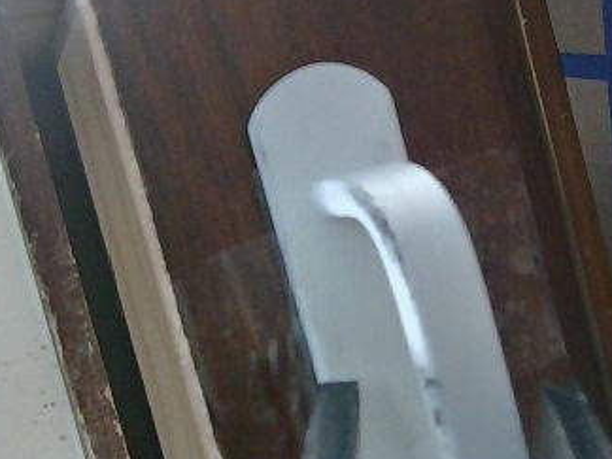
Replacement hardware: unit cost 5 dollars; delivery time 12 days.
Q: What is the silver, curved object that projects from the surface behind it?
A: A handle
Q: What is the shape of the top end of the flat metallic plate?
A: Rounded
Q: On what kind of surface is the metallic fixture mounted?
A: A dark brown wooden panel
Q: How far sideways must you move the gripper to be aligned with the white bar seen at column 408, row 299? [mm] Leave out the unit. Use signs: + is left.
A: 7
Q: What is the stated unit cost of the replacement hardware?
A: 5 dollars
